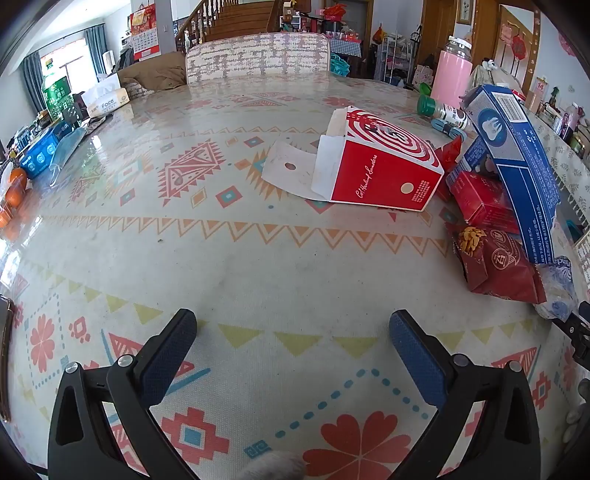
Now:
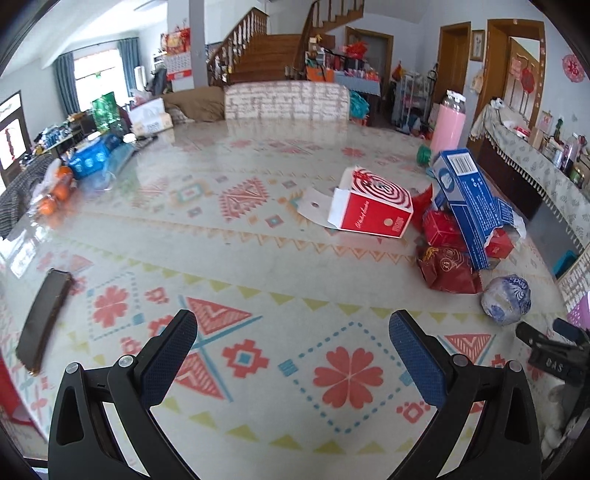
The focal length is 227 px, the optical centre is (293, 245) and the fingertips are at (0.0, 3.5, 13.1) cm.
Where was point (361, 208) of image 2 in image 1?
[366, 165]
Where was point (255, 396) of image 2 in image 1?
out of view
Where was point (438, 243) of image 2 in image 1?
[479, 222]
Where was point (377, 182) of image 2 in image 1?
[385, 127]
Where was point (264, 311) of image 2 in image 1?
[213, 360]
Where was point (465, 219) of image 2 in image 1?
[522, 188]
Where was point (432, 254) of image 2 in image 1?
[479, 241]
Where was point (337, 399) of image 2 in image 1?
out of view
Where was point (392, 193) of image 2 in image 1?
[410, 143]
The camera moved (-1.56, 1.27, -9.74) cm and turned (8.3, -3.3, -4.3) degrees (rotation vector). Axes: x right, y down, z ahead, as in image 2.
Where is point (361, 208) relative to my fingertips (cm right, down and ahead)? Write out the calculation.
In image 1: (366, 165)
Lens distortion: small
With the camera's turn undone = (366, 165) rotated by (-8.3, 3.3, 4.3) degrees = (382, 205)
Disparity in x = 382 - 361 = 21 px
Pixels from centre = 382 - 293 = 89 px
Depth = (focal length * move right - pixels from centre * move ahead) / disparity = (227 * (-1.56) - 89 * (-9.74)) / 21 = (-354.12 - (-866.86)) / 21 = 512.74 / 21 = 24.4 cm
Right of the camera ≈ 7.6 cm
Down from the camera ≈ -4.2 cm
From the fingertips = (right, down, depth) - fingertips = (7.6, -4.2, 24.4) - (0.0, 3.5, 13.1) = (7.6, -7.7, 11.3) cm
If I closed now, would that point be between the fingertips? no
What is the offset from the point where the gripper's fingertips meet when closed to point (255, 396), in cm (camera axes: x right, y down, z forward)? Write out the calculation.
In image 1: out of view, so can't triangulate
Depth ≈ 14.0 cm
Right of the camera ≈ -2.8 cm
Down from the camera ≈ 11.2 cm
From the fingertips = (right, down, depth) - fingertips = (-2.8, 11.2, 14.0) - (0.0, 3.5, 13.1) = (-2.8, 7.7, 0.9) cm
If I closed now, would that point be between the fingertips? no
